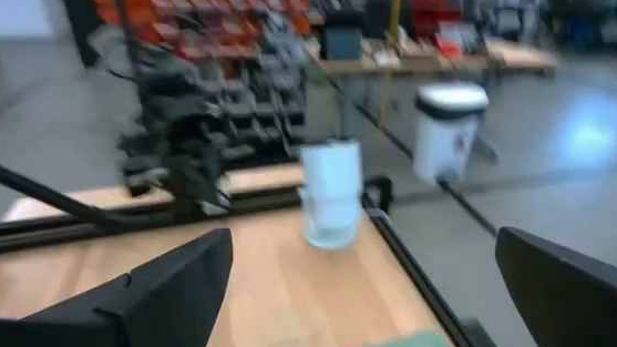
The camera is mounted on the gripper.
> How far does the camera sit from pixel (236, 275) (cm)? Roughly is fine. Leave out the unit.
61
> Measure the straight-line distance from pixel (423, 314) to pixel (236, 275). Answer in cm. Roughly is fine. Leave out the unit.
31
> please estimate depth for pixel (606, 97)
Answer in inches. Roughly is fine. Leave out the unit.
164
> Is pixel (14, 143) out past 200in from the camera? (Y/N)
N
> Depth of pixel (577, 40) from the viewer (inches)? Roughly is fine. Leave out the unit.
198
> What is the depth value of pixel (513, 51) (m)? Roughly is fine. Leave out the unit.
2.66
